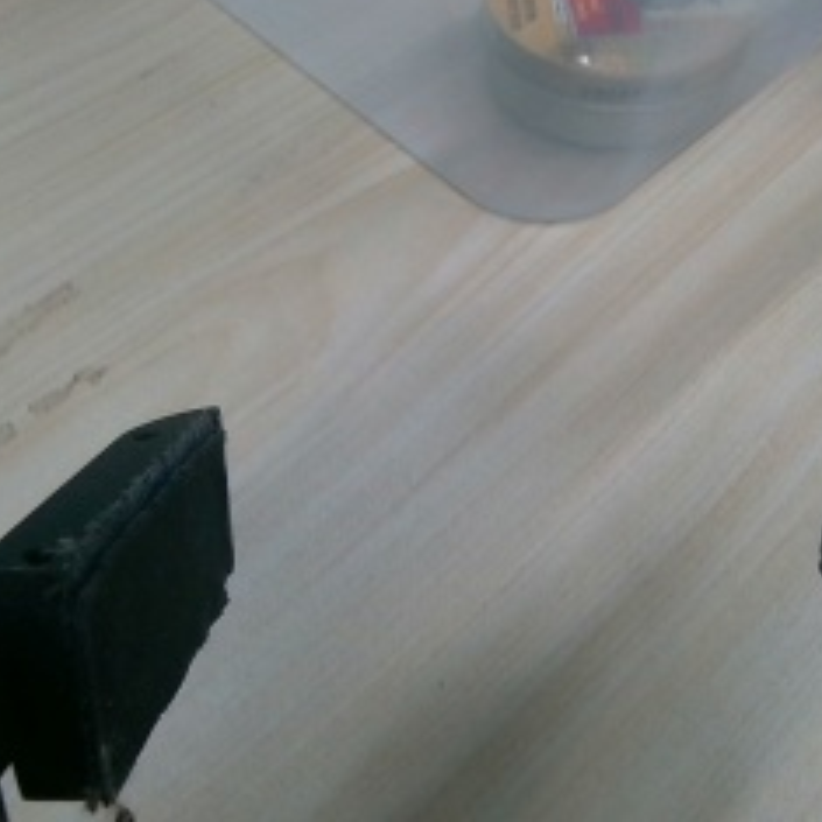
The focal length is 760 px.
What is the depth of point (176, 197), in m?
0.200
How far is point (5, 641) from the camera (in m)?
0.064
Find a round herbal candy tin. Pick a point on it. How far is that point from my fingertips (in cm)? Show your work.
Where the fingertips would meet: pixel (526, 453), depth ≈ 11.4 cm
Round herbal candy tin: pixel (613, 57), depth ≈ 22.2 cm
Forward = object depth - fingertip depth = 22.2 - 11.4 = 10.8 cm
Right of the fingertips ≈ 3.5 cm
Down from the fingertips ≈ -10.9 cm
Distance = √(forward² + right² + down²) = √(10.8² + 3.5² + (-10.9)²) = 15.7 cm
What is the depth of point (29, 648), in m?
0.064
